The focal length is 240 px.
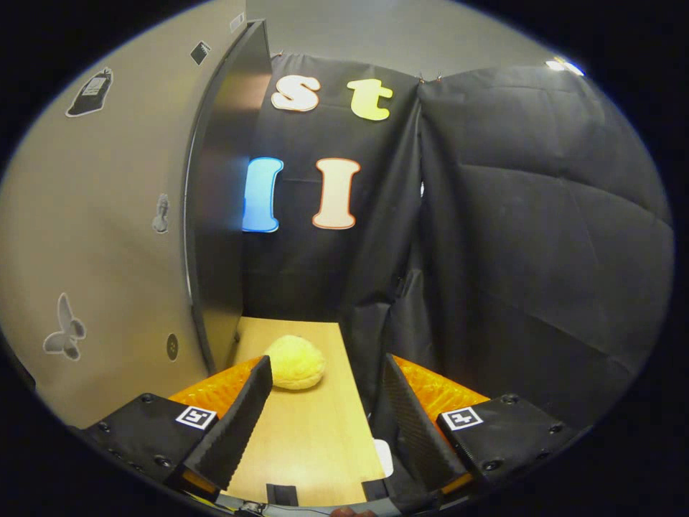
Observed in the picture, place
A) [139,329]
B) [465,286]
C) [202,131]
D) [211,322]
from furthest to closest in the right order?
[465,286]
[211,322]
[202,131]
[139,329]

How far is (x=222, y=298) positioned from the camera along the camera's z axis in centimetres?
41.3

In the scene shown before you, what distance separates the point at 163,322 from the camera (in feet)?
0.67

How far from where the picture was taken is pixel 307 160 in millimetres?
782

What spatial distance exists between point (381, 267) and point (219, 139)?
750 mm

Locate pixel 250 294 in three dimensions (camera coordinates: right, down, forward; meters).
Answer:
(-0.368, 0.157, 0.837)

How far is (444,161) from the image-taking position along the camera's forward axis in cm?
68.2

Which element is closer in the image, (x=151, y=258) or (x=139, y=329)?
(x=139, y=329)

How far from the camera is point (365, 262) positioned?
0.92 metres

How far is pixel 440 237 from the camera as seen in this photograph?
2.347ft

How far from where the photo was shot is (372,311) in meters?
0.92

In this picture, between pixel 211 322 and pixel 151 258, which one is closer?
pixel 151 258

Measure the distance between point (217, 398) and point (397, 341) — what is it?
0.84 metres

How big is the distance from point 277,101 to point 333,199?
0.51 meters

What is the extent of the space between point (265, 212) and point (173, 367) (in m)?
0.65

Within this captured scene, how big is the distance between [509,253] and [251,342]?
0.79 metres

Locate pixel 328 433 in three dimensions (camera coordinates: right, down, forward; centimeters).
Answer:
(-2.6, 41.9, 35.3)

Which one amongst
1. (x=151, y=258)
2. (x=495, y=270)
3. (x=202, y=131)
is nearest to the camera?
(x=151, y=258)

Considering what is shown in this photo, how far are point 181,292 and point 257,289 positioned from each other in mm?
601

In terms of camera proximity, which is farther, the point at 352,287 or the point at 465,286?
the point at 352,287

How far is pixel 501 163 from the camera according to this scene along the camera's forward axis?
0.48 meters

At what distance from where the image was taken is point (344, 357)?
646 mm

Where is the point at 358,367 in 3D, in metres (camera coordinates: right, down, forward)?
(0.069, 0.546, 0.918)
